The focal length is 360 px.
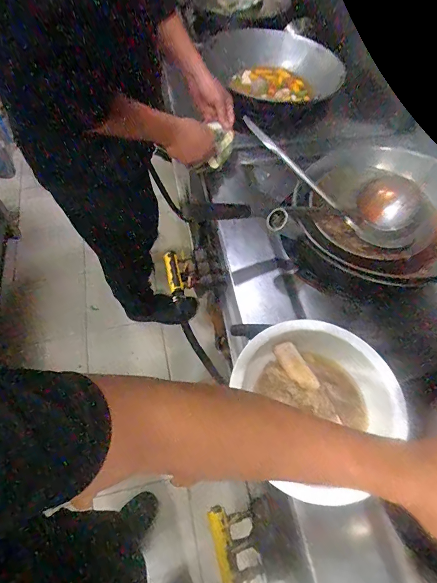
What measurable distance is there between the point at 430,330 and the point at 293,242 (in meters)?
0.29

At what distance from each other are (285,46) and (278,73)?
0.07 m

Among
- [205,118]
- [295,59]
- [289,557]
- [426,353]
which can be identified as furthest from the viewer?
[295,59]

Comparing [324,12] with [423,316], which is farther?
[324,12]

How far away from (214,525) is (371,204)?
67.5cm

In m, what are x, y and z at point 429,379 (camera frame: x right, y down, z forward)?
(0.363, 0.152, 0.625)

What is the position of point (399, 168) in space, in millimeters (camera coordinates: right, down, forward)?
(372, -252, 747)

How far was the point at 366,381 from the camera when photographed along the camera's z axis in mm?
539

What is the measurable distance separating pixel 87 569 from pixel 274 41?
1199 mm

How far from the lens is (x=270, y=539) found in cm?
53.4

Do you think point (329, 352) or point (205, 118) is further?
point (205, 118)

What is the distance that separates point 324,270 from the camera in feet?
2.25

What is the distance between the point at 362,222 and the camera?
76.6 cm

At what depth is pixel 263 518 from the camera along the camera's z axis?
0.54 metres

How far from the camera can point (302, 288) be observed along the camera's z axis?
0.70 meters

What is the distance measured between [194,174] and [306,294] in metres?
0.35

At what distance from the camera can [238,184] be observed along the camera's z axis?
0.84 m

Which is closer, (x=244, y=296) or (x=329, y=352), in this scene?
(x=329, y=352)

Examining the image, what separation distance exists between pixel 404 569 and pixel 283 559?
17.4cm

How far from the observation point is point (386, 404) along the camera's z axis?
52.9 centimetres

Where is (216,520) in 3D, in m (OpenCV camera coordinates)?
(-0.003, 0.339, 0.539)

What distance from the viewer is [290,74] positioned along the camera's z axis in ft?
3.34

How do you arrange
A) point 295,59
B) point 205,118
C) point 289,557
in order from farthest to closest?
point 295,59 → point 205,118 → point 289,557
